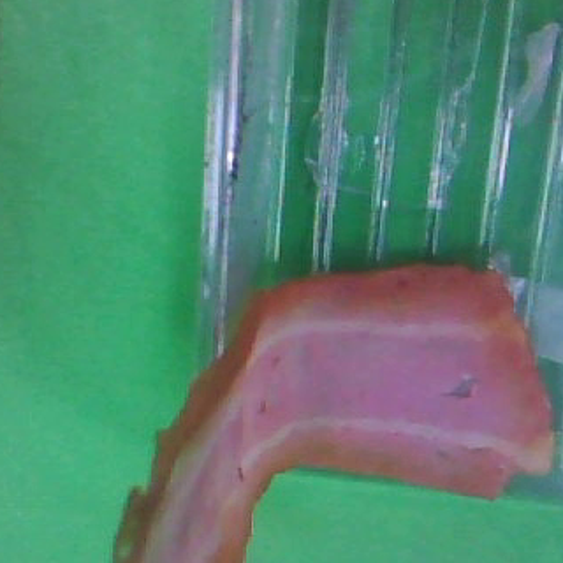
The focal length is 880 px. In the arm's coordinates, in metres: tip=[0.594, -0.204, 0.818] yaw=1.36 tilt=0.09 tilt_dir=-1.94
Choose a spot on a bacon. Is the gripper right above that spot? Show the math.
Bacon: pixel (379, 398)
Going straight down, the gripper lands at: (276, 366)
Gap right in the image: about 0.022 m
Gap up in the image: about -0.013 m
Image right, in the arm's axes = (cos(yaw), sin(yaw)) = (cos(1.36), sin(1.36)) = (0.209, 0.978)
Image up, in the arm's axes = (-sin(yaw), cos(yaw)) = (-0.978, 0.209)
Move = gap right * image right + gap up * image up = 0.022 * (0.209, 0.978) + (-0.013) * (-0.978, 0.209) = (0.017, 0.019) m
Goal = tip + move = (0.594, -0.204) + (0.017, 0.019) = (0.611, -0.185) m
Distance to move = sqrt(0.017^2 + 0.019^2) = 0.025 m
Lined up (within 0.02 m)? 0.025 >= 0.02, so no
